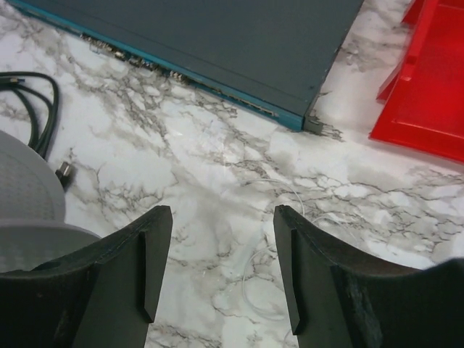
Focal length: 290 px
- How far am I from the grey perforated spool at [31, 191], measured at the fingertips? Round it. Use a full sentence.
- Measured at the fingertips, my distance to the grey perforated spool at [31, 191] is 0.13 metres.
